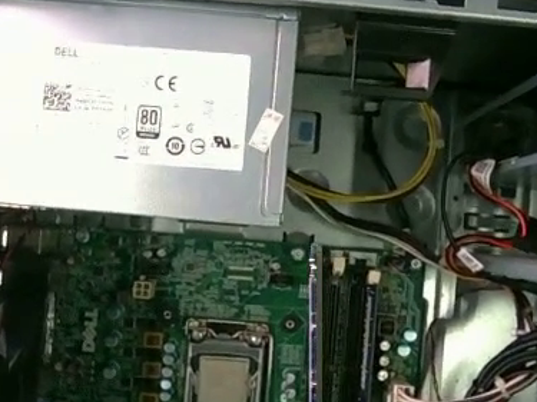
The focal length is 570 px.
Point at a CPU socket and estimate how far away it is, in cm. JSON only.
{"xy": [224, 376], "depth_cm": 34.0}
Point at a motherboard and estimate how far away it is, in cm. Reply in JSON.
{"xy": [173, 371], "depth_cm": 34.5}
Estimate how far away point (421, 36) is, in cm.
20.8
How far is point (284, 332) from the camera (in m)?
0.347
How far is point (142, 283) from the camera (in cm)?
33.5
